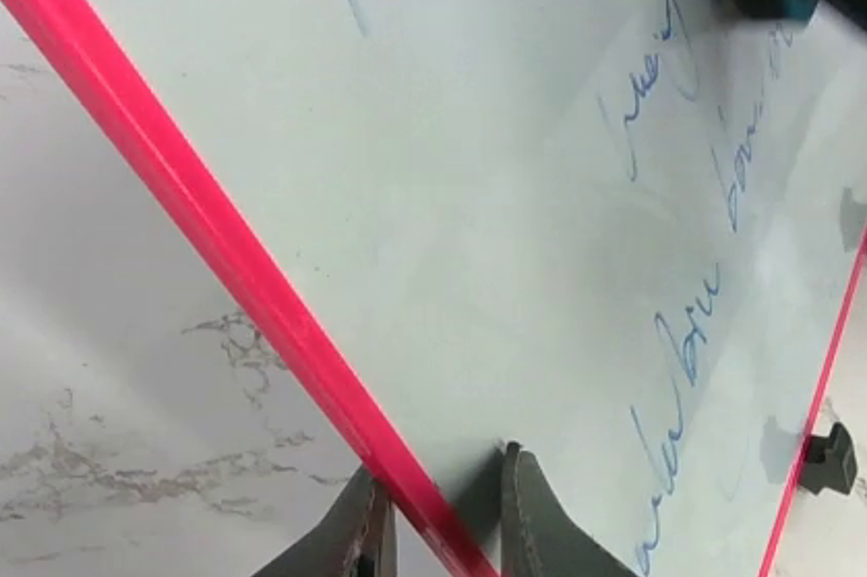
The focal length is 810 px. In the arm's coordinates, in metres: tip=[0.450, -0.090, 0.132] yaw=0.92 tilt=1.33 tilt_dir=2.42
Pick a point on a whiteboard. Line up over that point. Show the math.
Whiteboard: pixel (520, 199)
Where the gripper would land: (447, 474)
Offset right in the picture ≈ 0.010 m
Offset up in the picture ≈ 0.051 m
Picture right, in the arm's axes = (cos(yaw), sin(yaw)) = (cos(0.92), sin(0.92)) = (0.606, 0.796)
Picture up, in the arm's axes = (-sin(yaw), cos(yaw)) = (-0.796, 0.606)
Move = offset right × picture right + offset up × picture up = 0.010 × (0.606, 0.796) + 0.051 × (-0.796, 0.606) = (-0.035, 0.039) m
New position = tip + move = (0.450, -0.090) + (-0.035, 0.039) = (0.415, -0.051) m
Distance to move = √((-0.035)² + 0.039²) = 0.052 m
Lined up to begin with (within 0.02 m)? 0.052 ≥ 0.02, so no
